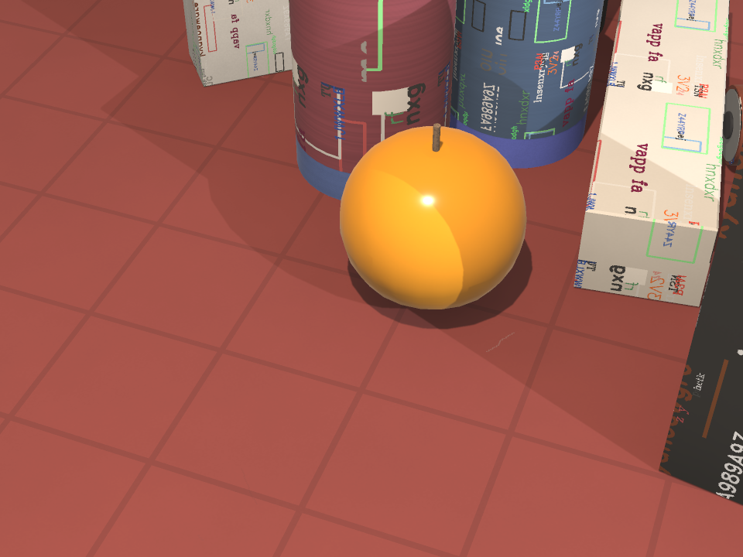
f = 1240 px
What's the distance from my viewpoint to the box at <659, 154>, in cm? 46.2 cm
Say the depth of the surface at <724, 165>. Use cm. 51.9 cm
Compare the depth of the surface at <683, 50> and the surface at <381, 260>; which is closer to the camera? the surface at <381, 260>
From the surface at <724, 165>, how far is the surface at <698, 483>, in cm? 17.2 cm
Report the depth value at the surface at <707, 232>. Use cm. 43.3 cm
